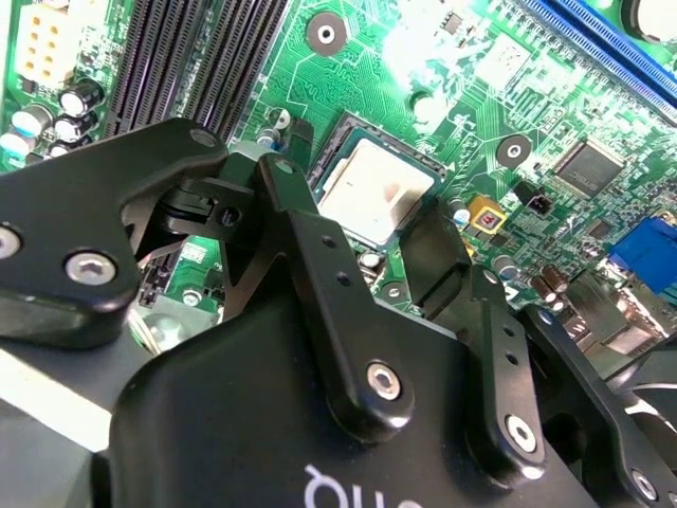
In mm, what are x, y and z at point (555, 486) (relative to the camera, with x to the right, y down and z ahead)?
(41, 44, 78)

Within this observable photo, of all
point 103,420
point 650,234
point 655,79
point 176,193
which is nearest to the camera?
point 103,420

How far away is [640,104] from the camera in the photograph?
0.138 meters

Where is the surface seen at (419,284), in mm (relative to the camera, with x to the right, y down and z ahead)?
(29, 11, 145)

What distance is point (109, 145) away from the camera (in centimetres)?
8.7

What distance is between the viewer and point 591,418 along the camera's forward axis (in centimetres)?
10.2

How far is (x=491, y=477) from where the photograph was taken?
0.071m

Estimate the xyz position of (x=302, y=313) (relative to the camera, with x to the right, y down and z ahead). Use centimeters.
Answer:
(-0.7, 1.2, 8.0)

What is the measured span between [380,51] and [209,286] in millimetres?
111

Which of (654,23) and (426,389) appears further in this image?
(654,23)

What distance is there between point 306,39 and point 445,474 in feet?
0.384

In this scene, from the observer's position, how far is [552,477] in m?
0.079

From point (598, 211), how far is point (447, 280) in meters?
0.078

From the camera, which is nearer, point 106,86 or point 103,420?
point 103,420

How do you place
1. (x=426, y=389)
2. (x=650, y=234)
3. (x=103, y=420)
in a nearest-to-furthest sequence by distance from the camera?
(x=103, y=420) < (x=426, y=389) < (x=650, y=234)

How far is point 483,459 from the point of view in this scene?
7.2 centimetres

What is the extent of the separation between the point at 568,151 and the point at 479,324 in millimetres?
85

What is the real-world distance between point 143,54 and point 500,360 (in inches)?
4.91

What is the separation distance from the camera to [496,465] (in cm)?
7.0

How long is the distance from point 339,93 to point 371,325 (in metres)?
0.085

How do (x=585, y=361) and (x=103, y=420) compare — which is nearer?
(x=103, y=420)

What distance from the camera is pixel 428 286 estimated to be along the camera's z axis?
0.139 metres

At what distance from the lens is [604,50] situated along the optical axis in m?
0.119
